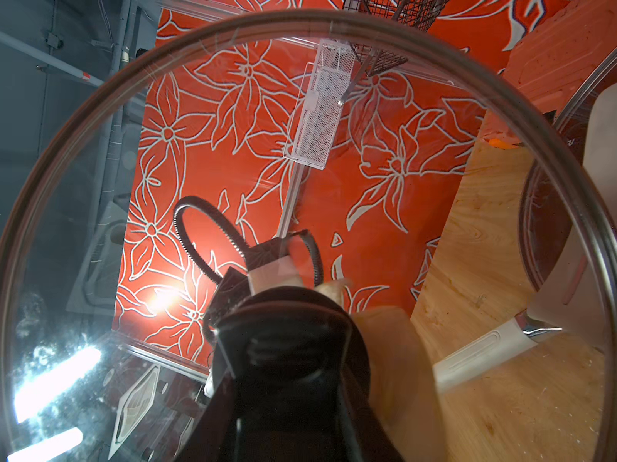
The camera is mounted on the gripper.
What's the depth to the surface at (497, 143) (cm)? Answer: 52.9cm.
What's the straight distance from the surface at (288, 91) over to the surface at (324, 225) (cm)? Answer: 37.7cm.
What's the distance to the surface at (288, 91) from the camera position (cm)? Answer: 73.3cm.
Need depth of the surface at (499, 291) from the camera. I need it in cm. Answer: 47.9cm.
what is distance of the surface at (324, 225) to the camera
I need it in cm. Answer: 79.0cm.
